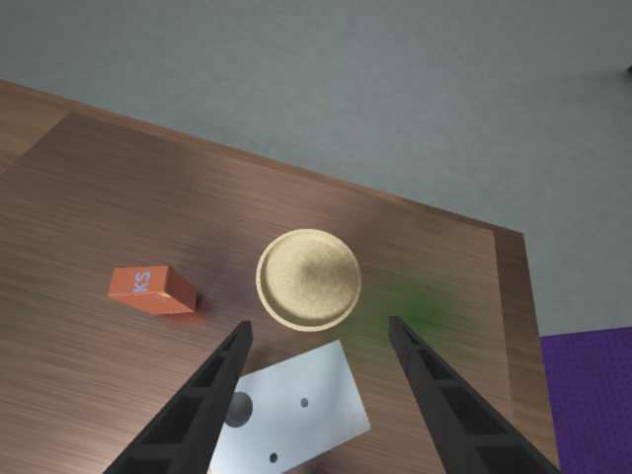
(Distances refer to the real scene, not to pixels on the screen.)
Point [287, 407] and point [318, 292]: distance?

8 cm.

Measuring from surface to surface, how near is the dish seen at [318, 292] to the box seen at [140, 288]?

5 cm.

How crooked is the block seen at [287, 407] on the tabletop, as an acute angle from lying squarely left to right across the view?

20 degrees.

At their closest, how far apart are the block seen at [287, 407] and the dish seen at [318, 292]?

1 cm.

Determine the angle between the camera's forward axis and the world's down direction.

28 degrees.

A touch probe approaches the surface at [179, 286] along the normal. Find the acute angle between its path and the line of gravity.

90 degrees.

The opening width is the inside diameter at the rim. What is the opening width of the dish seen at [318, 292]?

8 cm.

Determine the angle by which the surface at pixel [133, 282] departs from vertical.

90 degrees.

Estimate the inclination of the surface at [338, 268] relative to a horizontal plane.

0 degrees.

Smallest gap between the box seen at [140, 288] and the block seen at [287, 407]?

5 cm.

